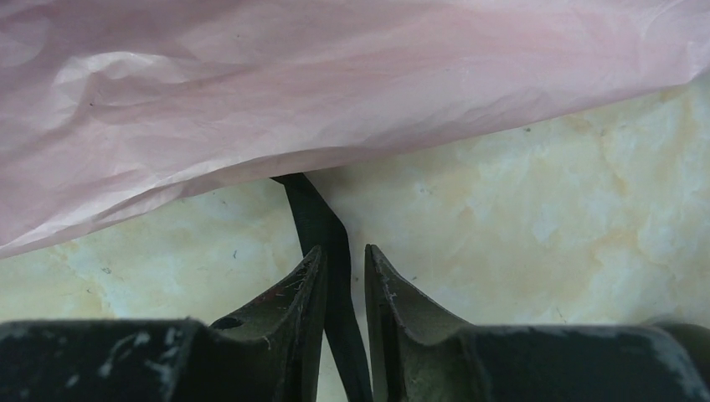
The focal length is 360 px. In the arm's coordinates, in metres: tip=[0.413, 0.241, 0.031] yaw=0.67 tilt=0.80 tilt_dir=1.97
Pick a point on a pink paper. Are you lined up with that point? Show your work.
Pink paper: pixel (173, 98)
Going straight down, the gripper lands at: (340, 248)
Error right in the image: about -0.058 m
Error up in the image: about 0.054 m
Image right, in the arm's axes = (cos(yaw), sin(yaw)) = (cos(0.67), sin(0.67)) = (0.784, 0.621)
Image up, in the arm's axes = (-sin(yaw), cos(yaw)) = (-0.621, 0.784)
Move = error right * image right + error up * image up = -0.058 * (0.784, 0.621) + 0.054 * (-0.621, 0.784) = (-0.079, 0.006) m
Goal = tip + move = (0.413, 0.241) + (-0.079, 0.006) = (0.334, 0.247) m
Distance to move = sqrt((-0.079)^2 + 0.006^2) = 0.079 m
Lined up (within 0.02 m)? 0.079 >= 0.02, so no
